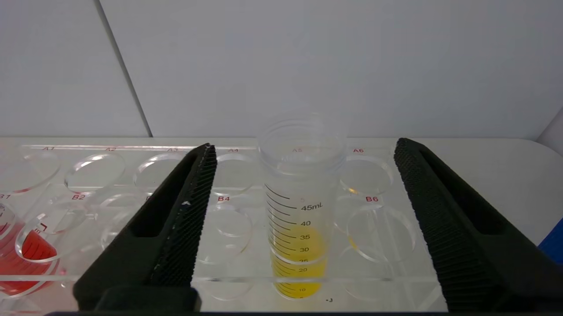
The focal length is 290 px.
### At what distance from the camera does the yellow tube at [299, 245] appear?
116 mm.

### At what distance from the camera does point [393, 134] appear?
291 mm.

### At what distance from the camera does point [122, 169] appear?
221 mm.

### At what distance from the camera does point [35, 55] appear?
233 mm.

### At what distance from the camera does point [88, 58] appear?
234 mm.

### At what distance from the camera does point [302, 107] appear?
268 mm.

